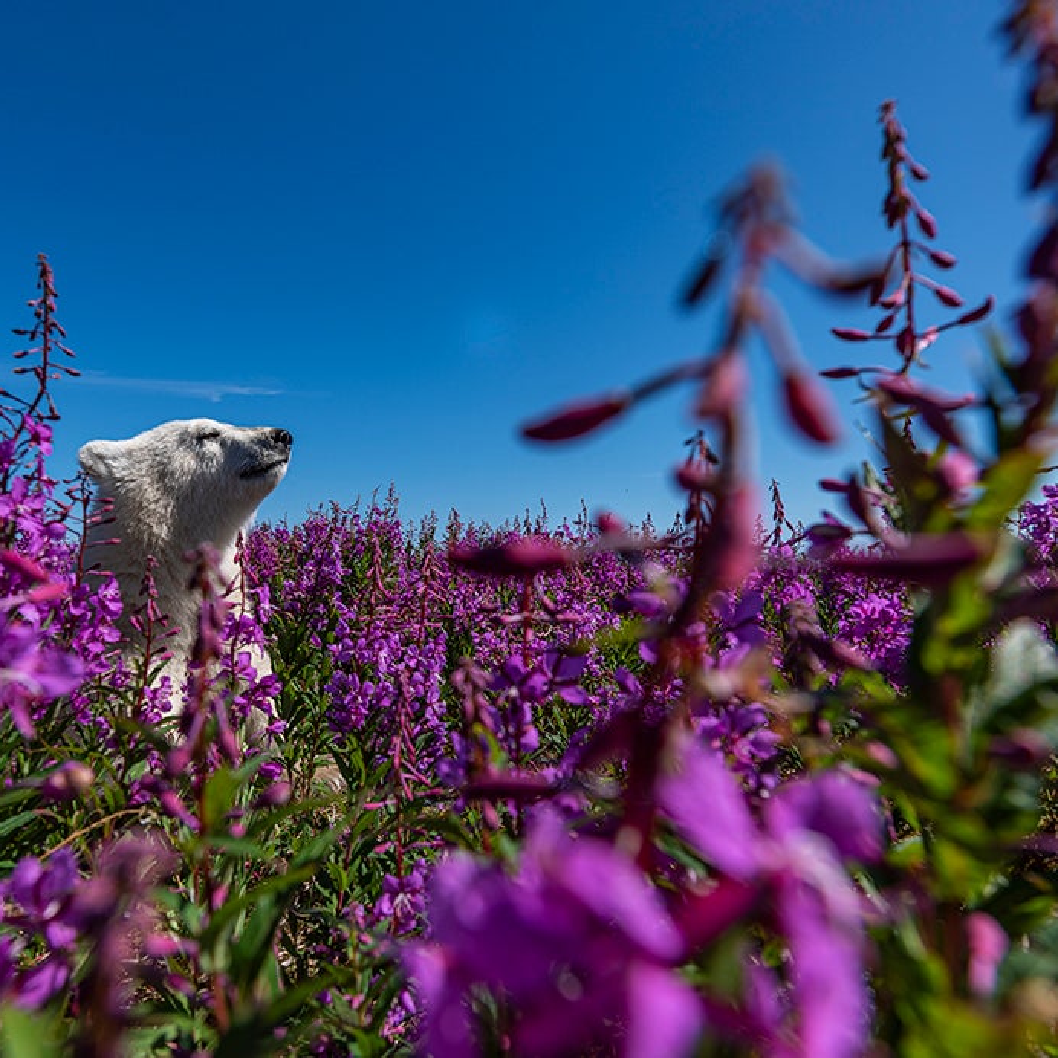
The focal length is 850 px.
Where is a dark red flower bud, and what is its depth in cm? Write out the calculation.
Location: (918, 560)
Edge pixels: (834, 567), (980, 552)
Span in pixels = sqrt((980 - 834)**2 + (567 - 552)**2) = 147 px
True span ~ 1.6 cm
Distance from the camera = focal length * true span / span in pixels = 850 * 1.6 / 147 = 9.3 cm
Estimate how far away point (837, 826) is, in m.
0.086
